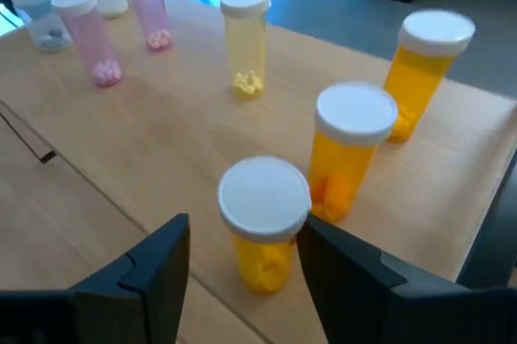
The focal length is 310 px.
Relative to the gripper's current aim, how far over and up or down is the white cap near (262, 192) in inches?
Right: 0.1 inches, up: 0.7 inches
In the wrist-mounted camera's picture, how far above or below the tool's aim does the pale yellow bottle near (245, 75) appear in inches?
Up: 1.8 inches
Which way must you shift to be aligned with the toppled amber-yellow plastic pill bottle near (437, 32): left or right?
Right
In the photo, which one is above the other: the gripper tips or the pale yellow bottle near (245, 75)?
The pale yellow bottle near (245, 75)
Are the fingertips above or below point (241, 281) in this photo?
Above
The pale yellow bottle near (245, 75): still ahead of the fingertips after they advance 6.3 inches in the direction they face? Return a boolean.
False
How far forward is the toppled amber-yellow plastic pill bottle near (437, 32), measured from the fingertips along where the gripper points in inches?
About 1.8 inches
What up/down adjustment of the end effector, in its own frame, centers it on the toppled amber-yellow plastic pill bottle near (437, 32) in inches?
Up: 2.6 inches
